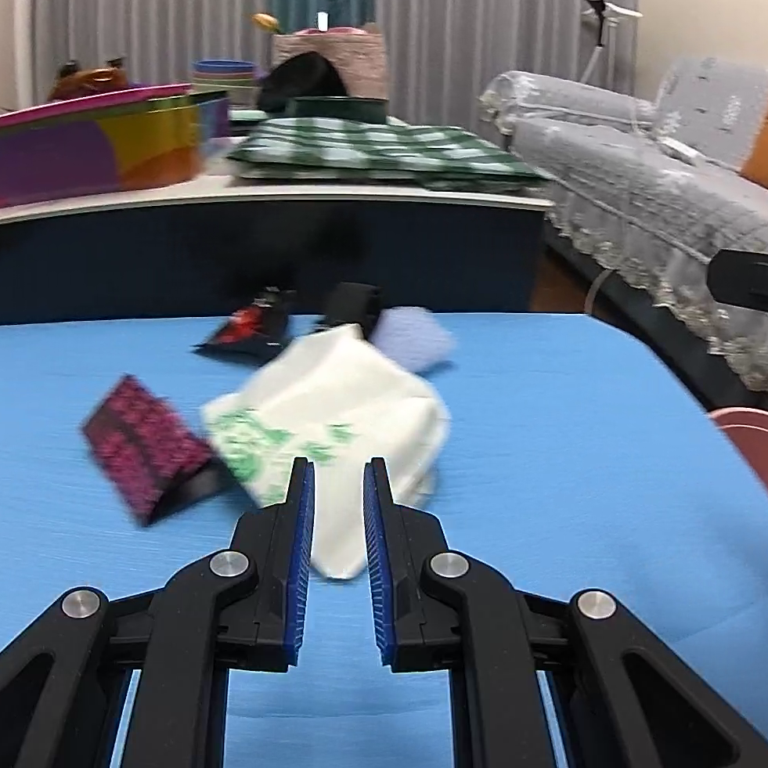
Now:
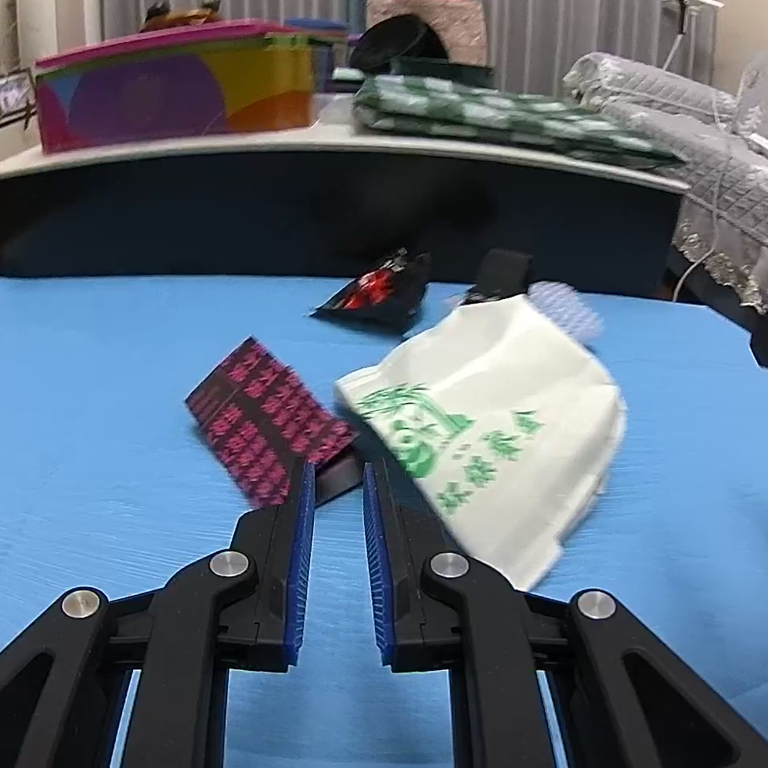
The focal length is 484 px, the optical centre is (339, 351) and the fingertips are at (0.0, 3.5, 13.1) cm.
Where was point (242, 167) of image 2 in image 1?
[130, 221]
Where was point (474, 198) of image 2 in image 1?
[344, 232]
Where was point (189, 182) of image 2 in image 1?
[88, 237]
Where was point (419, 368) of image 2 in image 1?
[258, 392]
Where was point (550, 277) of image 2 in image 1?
[407, 302]
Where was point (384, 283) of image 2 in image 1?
[254, 318]
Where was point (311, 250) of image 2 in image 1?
[200, 290]
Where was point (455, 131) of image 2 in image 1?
[318, 174]
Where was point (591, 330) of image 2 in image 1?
[444, 348]
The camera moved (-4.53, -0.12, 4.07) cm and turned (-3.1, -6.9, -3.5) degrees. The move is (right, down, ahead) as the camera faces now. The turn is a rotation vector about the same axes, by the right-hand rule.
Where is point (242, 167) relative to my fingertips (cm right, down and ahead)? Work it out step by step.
Same point in image 1: (130, 221)
Lens distortion: too large to triangulate
Estimated depth ~ 30.3 cm
Right of the camera ~ -6.5 cm
Down from the camera ~ -12.3 cm
Offset = (right, down, depth) - fingertips = (-6.5, -12.3, 30.3) - (0.0, 3.5, 13.1) = (-6.5, -15.8, 17.2) cm
If I closed now, would that point be between the fingertips? no
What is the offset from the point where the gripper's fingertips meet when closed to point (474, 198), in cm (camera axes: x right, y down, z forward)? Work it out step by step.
Same point in image 1: (344, 232)
Lens distortion: too large to triangulate
Estimated depth ~ 30.3 cm
Right of the camera ~ 9.0 cm
Down from the camera ~ -10.3 cm
Offset = (right, down, depth) - fingertips = (9.0, -10.3, 30.3) - (0.0, 3.5, 13.1) = (9.0, -13.8, 17.2) cm
If I closed now, would that point be between the fingertips? no
